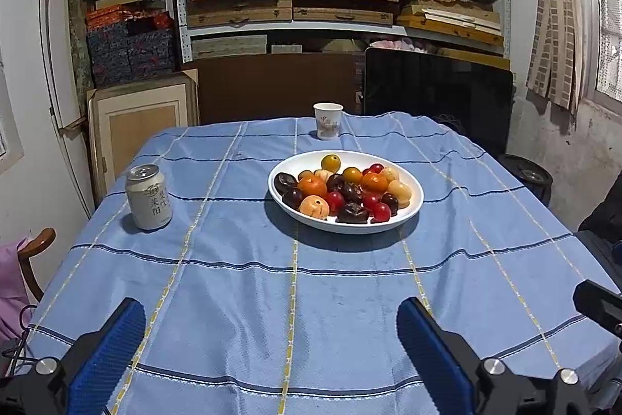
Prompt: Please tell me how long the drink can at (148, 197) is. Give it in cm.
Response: 10.4 cm or so.

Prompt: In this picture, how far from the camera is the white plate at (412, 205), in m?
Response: The white plate at (412, 205) sits about 0.457 m away.

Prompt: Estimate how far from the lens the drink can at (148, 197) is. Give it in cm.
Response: The camera is 43.7 cm from the drink can at (148, 197).

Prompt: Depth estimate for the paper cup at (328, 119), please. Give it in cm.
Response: Its depth is about 72.5 cm.

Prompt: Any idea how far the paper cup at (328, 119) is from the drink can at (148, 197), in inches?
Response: They're about 18.8 in apart.

